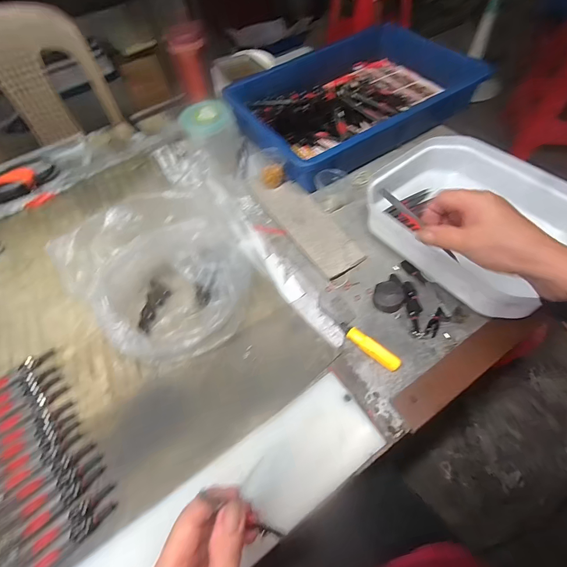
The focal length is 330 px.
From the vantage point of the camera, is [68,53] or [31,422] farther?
[68,53]

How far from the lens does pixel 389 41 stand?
0.738 m

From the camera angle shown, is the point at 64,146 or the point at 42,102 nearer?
the point at 64,146

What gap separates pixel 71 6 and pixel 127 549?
2.608 m

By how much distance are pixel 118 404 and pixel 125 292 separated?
0.143 m

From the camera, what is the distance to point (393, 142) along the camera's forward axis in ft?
1.957

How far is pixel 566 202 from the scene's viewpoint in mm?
438

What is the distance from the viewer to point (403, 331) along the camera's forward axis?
0.415 metres

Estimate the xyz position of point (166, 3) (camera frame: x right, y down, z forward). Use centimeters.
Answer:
(-72.9, -174.8, 204.5)

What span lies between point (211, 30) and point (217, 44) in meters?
0.098

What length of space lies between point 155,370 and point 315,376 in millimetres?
199

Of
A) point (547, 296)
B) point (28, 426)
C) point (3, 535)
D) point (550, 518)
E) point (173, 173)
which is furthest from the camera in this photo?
point (550, 518)

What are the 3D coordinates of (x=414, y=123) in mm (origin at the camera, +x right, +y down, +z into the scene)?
(236, -290, 592)

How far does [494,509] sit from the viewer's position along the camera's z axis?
839 millimetres

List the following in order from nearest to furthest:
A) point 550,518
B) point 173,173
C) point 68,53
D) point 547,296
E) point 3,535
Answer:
point 547,296
point 3,535
point 173,173
point 550,518
point 68,53

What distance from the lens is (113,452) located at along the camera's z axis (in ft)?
1.196

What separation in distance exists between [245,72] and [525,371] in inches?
43.87

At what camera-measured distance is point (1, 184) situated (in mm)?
587

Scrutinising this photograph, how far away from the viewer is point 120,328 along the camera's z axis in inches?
14.81

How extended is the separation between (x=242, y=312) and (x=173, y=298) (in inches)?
4.31

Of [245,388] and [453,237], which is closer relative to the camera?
[453,237]

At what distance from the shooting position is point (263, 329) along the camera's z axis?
428 millimetres

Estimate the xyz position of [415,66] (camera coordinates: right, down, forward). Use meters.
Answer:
(0.293, -0.482, 0.728)
